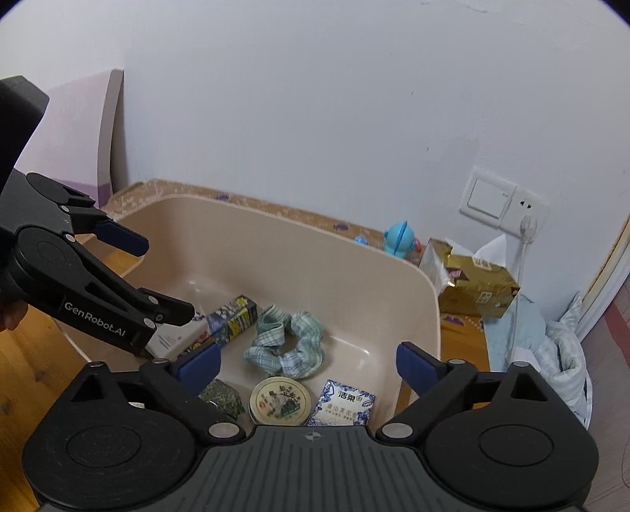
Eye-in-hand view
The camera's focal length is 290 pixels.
What's the range from the camera to the green checked scrunchie at column 284, row 342? No need to be exact. Tell me briefly.
About 280mm from the camera.
Please tell me the depth of the round tin at column 280, row 399 as seen from the camera. No need to be exact. Tell me briefly.
About 235mm.
Please report the distance between the lens and the gold tissue box at column 477, row 284. No need to be exact. Tell me briefly.
The gold tissue box at column 477, row 284 sits about 353mm away.
How far does the camera sit from the blue-and-white tissue pack at column 341, row 403? No need to be exact. Tell me briefly.
About 239mm from the camera.
